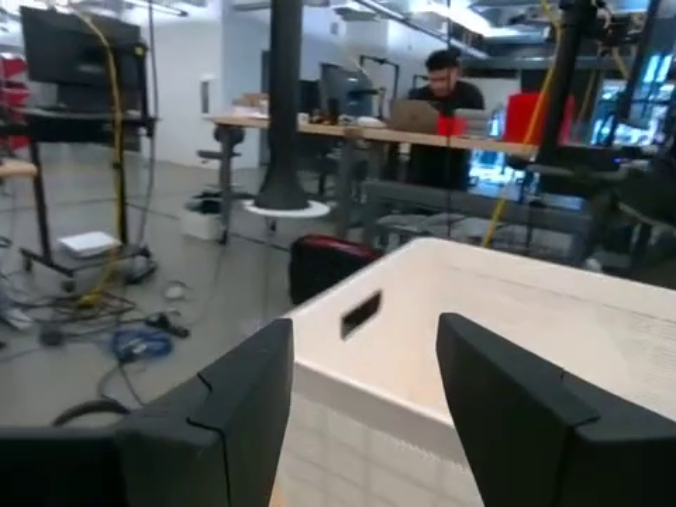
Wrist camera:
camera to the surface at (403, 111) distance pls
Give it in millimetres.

2876 millimetres.

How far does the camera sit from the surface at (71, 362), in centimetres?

197.4 centimetres.

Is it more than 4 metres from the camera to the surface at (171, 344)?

No.

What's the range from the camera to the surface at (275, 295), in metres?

2.875 metres.

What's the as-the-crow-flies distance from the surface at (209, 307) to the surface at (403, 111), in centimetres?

168.6 centimetres.

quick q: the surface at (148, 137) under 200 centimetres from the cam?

No.

